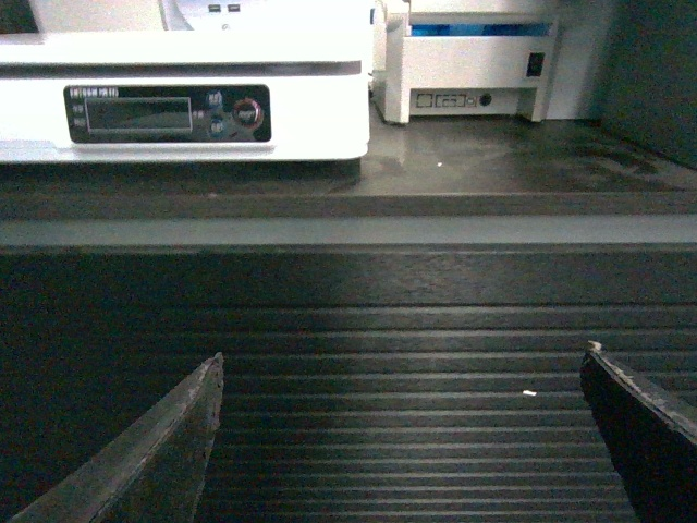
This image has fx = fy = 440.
the scale at (x=186, y=88) camera depth ... 28 cm
depth at the point at (x=246, y=209) ... 29 cm
farther from lens, the white box-shaped machine at (x=479, y=60) or the point at (x=293, y=94) ... The white box-shaped machine at (x=479, y=60)
farther of the point at (x=669, y=232) and the point at (x=352, y=466) ... The point at (x=352, y=466)
direct distance the point at (x=352, y=466)–the point at (x=293, y=94) ... 32 cm
estimated depth of the point at (x=325, y=248) ... 31 cm
